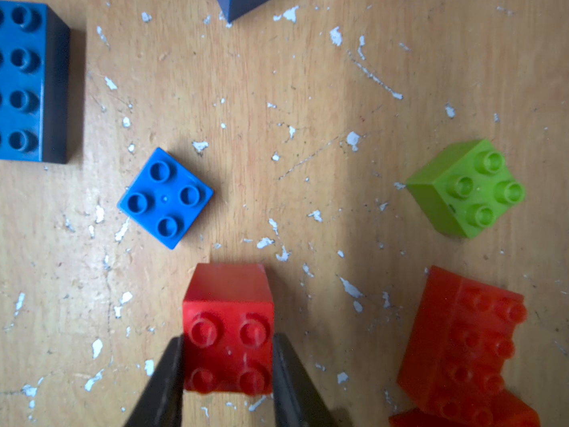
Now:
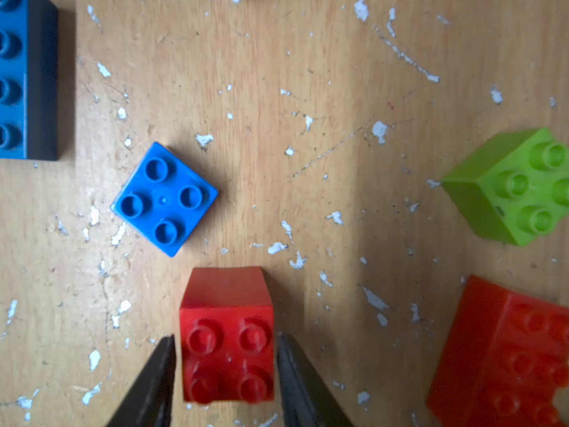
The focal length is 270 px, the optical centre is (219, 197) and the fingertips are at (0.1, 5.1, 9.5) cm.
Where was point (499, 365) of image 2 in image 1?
[454, 341]
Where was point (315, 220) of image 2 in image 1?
[298, 218]
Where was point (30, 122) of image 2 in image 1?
[45, 129]
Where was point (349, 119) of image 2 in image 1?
[326, 130]
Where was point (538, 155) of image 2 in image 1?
[481, 161]
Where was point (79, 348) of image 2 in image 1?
[82, 337]
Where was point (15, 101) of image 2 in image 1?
[33, 110]
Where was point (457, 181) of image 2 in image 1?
[417, 183]
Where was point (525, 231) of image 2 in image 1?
[472, 225]
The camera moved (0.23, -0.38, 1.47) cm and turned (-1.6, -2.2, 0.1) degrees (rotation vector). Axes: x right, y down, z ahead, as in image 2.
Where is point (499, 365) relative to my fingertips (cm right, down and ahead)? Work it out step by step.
Same point in image 1: (454, 341)
Lens distortion: small
Corrected for the turn = (454, 341) rotated by (1.6, 2.2, -0.1) degrees = (469, 336)
Disparity in x = 469 − 499 = -30 px
Pixels from centre = 469 − 219 = 250 px
Depth = (focal length × move right − pixels from centre × move ahead) ÷ disparity = (270 × 0.23 − 250 × 1.47) ÷ (-30) = (62.1 − 367.5) ÷ (-30) = -305.4 ÷ (-30) = 10.2 cm
Right of the camera ≈ 10.6 cm
Down from the camera ≈ 5.9 cm
From the fingertips = (right, down, depth) − fingertips = (10.6, 5.9, 10.2) − (0.1, 5.1, 9.5) = (10.5, 0.8, 0.7) cm
Is that point where the fingertips would close? no
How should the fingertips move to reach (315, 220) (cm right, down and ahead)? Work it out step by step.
Same point in image 1: (298, 218)
Lens distortion: small
Corrected for the turn = (298, 218) rotated by (1.6, 2.2, -0.1) degrees = (309, 210)
Disparity in y = 210 − 220 = -10 px
Pixels from centre = 210 − 197 = 13 px
Depth = (focal length × move down − pixels from centre × move ahead) ÷ disparity = (270 × (-0.38) − 13 × 1.47) ÷ (-10) = (-102.6 − 19.11) ÷ (-10) = -121.71 ÷ (-10) = 12.2 cm
Right of the camera = (x − centre x) × depth ÷ focal length = (315 − 219) × 12.2 ÷ 270 = 4.3 cm
Down from the camera = (y − centre y) × depth ÷ focal length = (220 − 197) × 12.2 ÷ 270 = 1.0 cm
From the fingertips = (right, down, depth) − fingertips = (4.3, 1.0, 12.2) − (0.1, 5.1, 9.5) = (4.2, -4.1, 2.7) cm
Is that point where the fingertips would close? no
